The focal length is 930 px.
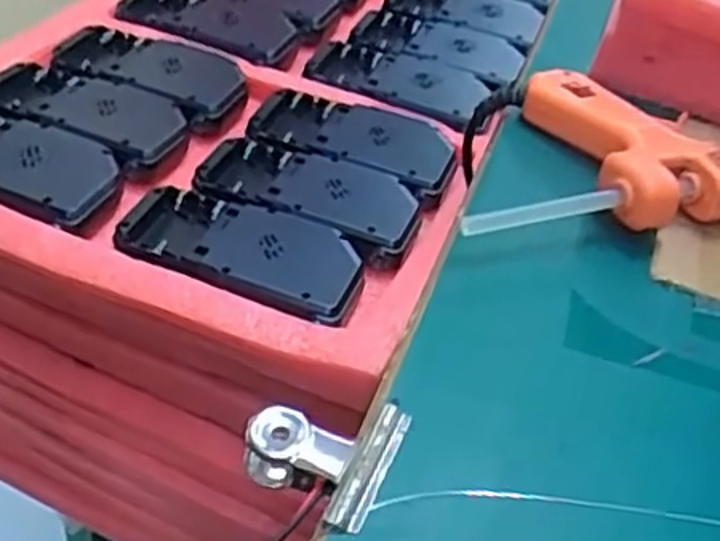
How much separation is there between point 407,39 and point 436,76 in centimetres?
4.8

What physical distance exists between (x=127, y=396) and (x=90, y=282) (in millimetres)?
94

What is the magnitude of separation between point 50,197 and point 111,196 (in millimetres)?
29

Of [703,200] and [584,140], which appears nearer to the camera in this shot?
[703,200]

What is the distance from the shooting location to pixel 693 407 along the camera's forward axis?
1.086 ft

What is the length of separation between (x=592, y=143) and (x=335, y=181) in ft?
0.443

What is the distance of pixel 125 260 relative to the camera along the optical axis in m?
0.432

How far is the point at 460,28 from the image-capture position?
657 mm

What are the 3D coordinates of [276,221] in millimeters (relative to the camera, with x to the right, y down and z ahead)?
(-41, -23, 461)

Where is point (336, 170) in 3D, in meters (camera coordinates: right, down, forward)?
(-0.012, -0.053, 0.503)

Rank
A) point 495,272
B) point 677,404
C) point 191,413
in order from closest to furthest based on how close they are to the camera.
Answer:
point 677,404 < point 495,272 < point 191,413

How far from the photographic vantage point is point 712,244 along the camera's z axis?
39.7cm

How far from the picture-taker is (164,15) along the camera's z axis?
24.37 inches

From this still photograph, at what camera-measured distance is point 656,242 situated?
0.391 metres

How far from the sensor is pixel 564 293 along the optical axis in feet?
1.198

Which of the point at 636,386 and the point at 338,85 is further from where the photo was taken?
the point at 338,85

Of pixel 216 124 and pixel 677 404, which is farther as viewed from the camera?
pixel 216 124

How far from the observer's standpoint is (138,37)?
589mm

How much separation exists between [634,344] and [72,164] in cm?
28.9

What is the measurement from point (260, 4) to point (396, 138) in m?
0.184

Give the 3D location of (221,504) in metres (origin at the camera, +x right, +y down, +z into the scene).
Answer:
(-0.075, 0.127, 0.498)

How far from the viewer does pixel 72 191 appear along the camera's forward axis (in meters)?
0.458

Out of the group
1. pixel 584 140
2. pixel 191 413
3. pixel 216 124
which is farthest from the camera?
pixel 216 124
